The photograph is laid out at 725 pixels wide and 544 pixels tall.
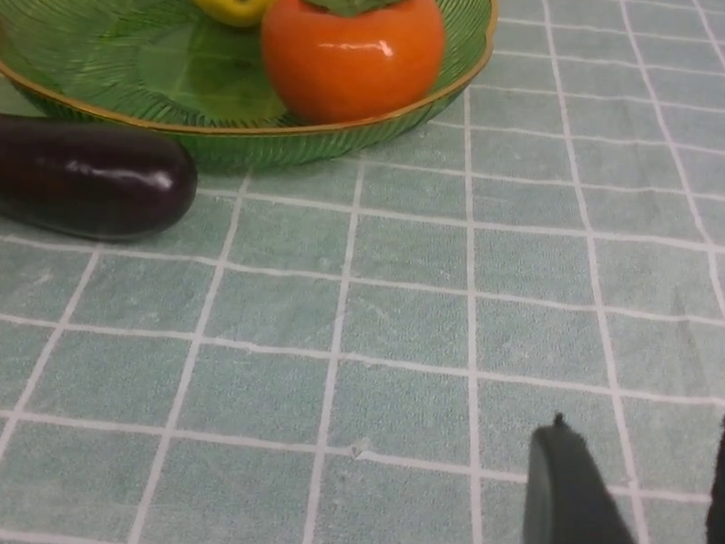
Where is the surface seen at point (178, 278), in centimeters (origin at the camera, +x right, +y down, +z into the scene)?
(-6.8, 0.2, 30.5)

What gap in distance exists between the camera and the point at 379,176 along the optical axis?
1.191 ft

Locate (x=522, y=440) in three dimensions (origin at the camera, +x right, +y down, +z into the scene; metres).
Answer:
(0.050, 0.053, 0.262)

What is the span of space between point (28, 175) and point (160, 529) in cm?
14.2

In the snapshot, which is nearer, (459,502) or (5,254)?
(459,502)

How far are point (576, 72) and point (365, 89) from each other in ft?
0.504

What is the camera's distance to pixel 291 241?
1.068 ft

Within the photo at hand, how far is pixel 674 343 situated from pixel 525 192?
95 millimetres

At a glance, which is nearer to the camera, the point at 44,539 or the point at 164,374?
the point at 44,539

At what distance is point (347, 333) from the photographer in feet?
0.955

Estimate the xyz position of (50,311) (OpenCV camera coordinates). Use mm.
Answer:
(-110, 14, 287)

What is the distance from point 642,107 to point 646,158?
0.156ft

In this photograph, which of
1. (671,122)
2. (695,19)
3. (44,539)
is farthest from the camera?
(695,19)

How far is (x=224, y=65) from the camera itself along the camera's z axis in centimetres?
42.4

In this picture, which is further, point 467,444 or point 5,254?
point 5,254

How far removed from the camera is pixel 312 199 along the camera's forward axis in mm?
347

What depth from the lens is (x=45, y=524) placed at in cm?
22.7

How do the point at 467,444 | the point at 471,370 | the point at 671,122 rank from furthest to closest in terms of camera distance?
the point at 671,122 → the point at 471,370 → the point at 467,444

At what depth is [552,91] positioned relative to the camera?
43.0cm

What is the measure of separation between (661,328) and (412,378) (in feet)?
0.319

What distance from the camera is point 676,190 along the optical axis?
0.372 meters

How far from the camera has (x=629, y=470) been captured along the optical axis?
0.258 m

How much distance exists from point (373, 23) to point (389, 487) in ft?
0.636
